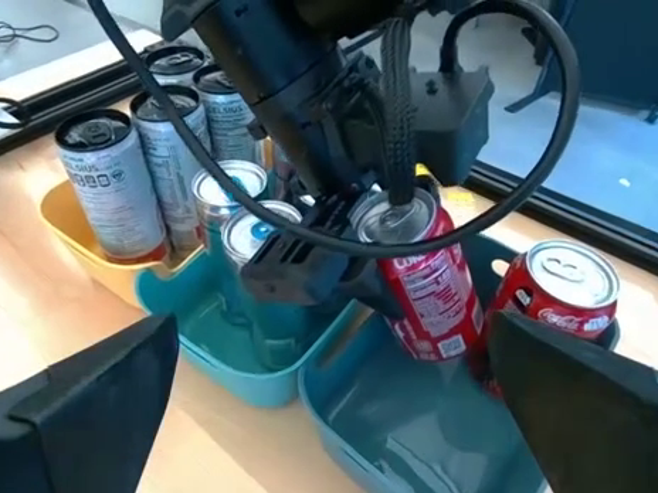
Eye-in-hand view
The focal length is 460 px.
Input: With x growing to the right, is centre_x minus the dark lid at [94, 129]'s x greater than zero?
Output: Yes.
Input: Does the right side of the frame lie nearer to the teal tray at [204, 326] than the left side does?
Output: No.
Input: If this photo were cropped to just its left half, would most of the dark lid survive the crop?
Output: Yes.
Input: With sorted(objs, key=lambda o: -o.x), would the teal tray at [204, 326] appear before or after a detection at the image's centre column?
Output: After.
